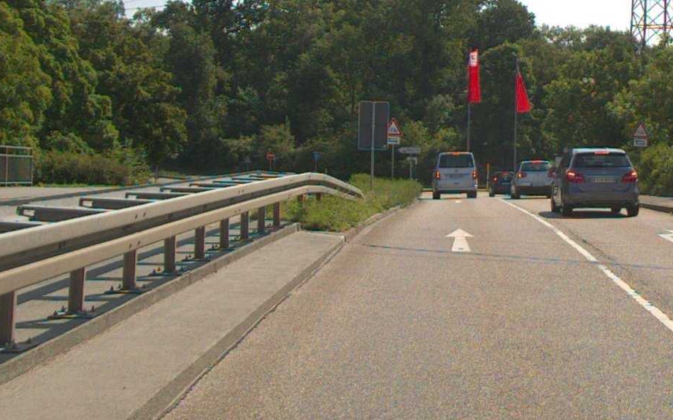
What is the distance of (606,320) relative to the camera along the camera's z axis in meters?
10.3

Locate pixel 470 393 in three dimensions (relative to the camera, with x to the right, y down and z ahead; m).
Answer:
(0.83, 1.08, 7.30)

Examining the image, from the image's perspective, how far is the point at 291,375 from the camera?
7.91m

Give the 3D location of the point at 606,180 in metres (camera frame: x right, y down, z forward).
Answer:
(5.94, -0.60, 25.55)

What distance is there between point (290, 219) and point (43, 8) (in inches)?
1653

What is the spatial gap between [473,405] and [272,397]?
1196mm

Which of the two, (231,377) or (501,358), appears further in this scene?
(501,358)

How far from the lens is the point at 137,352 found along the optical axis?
792 centimetres

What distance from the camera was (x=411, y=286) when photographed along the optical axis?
1283cm

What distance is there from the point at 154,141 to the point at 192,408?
6854cm

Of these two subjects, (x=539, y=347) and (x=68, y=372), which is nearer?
(x=68, y=372)

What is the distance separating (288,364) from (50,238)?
2.33 meters

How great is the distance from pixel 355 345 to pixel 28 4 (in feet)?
165

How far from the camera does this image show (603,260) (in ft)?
51.0

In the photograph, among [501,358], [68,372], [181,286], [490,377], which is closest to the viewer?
[68,372]

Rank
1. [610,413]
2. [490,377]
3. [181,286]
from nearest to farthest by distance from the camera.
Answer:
[610,413] → [490,377] → [181,286]

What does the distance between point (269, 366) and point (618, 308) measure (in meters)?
4.34

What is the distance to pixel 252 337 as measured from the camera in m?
9.31

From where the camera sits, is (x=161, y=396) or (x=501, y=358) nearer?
(x=161, y=396)

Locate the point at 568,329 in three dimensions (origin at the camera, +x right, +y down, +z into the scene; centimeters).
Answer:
(192, 96, 973)

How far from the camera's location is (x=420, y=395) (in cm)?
735

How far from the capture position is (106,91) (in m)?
70.9

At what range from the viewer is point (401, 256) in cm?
1621
